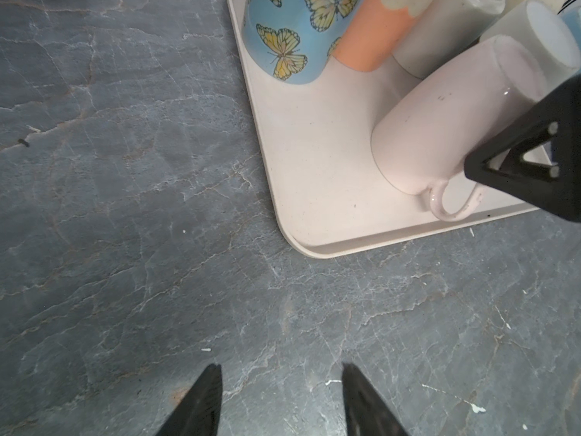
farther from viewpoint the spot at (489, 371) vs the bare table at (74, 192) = The spot at (489, 371).
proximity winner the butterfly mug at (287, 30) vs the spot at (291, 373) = The spot at (291, 373).
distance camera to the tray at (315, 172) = 222mm.
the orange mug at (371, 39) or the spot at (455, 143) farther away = The orange mug at (371, 39).
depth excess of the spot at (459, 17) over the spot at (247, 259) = 74mm.
